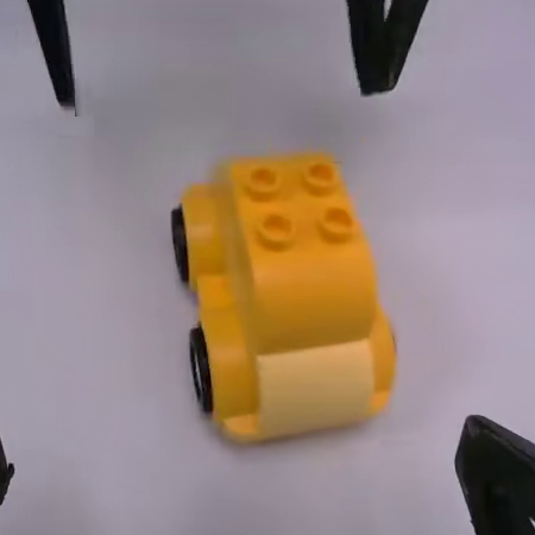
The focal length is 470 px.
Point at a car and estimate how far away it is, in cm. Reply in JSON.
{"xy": [304, 287], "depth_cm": 12.2}
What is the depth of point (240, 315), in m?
0.137
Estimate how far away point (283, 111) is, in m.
0.238
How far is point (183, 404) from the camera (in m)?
0.155
